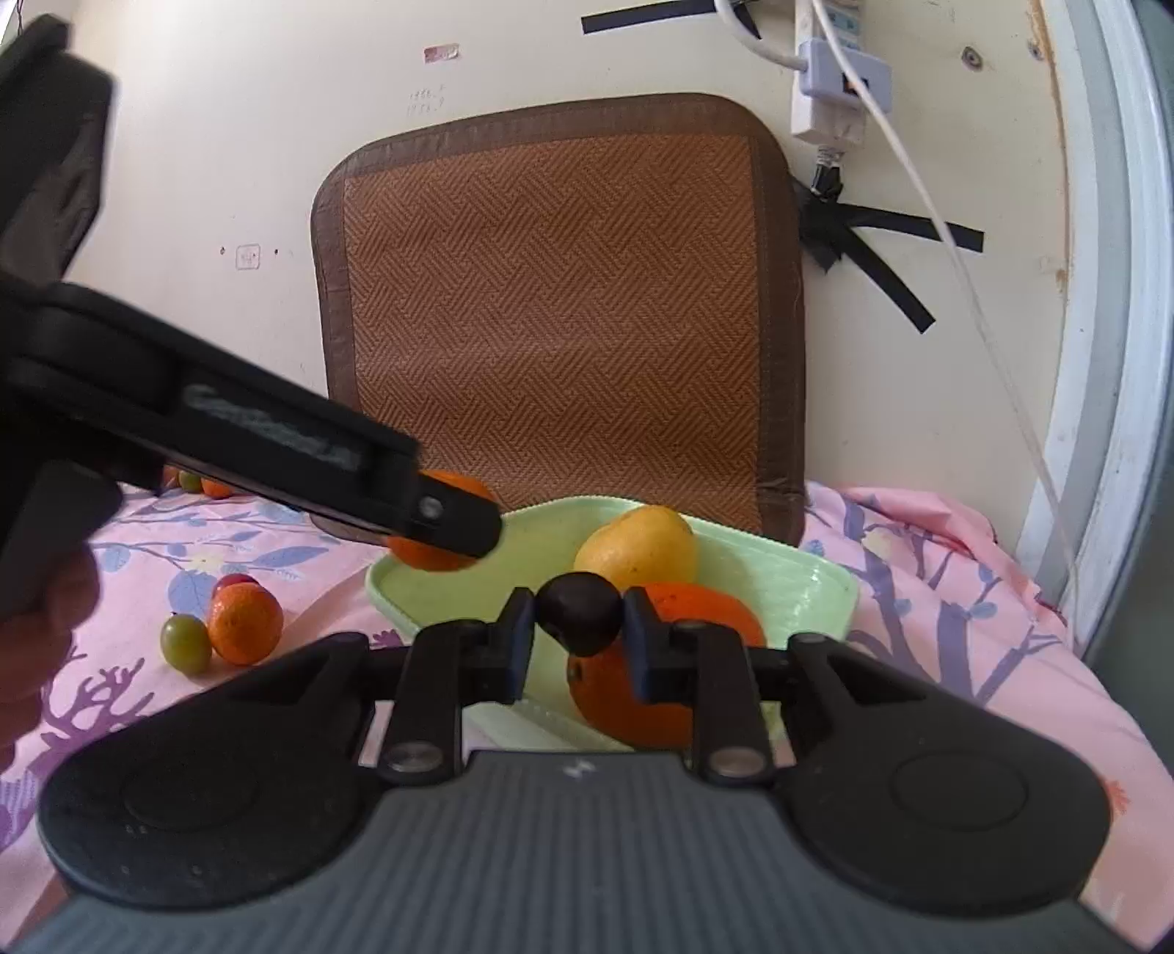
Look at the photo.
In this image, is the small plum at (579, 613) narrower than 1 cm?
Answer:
no
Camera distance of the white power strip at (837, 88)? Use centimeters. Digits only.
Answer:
25.9
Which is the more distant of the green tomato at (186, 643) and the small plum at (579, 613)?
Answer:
green tomato
